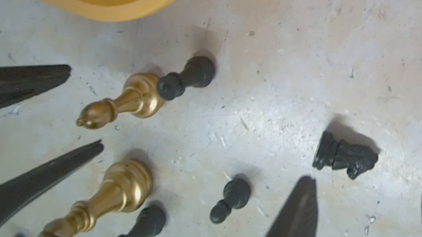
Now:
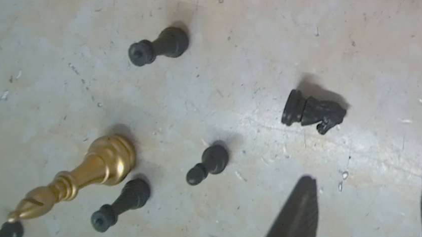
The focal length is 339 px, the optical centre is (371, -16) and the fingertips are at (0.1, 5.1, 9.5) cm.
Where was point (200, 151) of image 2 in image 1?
[221, 184]
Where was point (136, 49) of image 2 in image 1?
[165, 83]
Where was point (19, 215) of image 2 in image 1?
out of view
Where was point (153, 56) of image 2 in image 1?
[182, 89]
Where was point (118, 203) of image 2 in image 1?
[134, 232]
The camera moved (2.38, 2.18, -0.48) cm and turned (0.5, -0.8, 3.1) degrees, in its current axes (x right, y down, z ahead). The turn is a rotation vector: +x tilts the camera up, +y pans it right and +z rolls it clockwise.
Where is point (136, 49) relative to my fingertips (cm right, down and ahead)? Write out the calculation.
In image 1: (165, 83)
Lens distortion: small
Corrected for the turn = (165, 83) rotated by (-0.5, 0.8, -3.1) degrees = (177, 96)
Shift in y = 96 - 49 = 47 px
Pixels from centre = 96 - (-16) = 112 px
Depth = (focal length * move down - pixels from centre * move ahead) / shift = (339 * 2.18 - 112 * (-0.48)) / 47 = (739.02 - (-53.76)) / 47 = 792.78 / 47 = 16.9 cm
Right of the camera: about -11.7 cm
Down from the camera: about 3.0 cm
From the fingertips = (right, down, depth) - fingertips = (-11.7, 3.0, 16.9) - (0.1, 5.1, 9.5) = (-11.8, -2.1, 7.4) cm
If I closed now, would that point be between the fingertips? no
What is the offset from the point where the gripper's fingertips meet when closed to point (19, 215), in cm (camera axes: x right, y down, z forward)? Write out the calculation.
In image 1: out of view, so can't triangulate
Estimated depth: about 16.9 cm
Right of the camera: about -17.7 cm
Down from the camera: about 10.8 cm
From the fingertips = (right, down, depth) - fingertips = (-17.7, 10.8, 16.9) - (0.1, 5.1, 9.5) = (-17.8, 5.7, 7.4) cm
If I closed now, would that point be between the fingertips? no
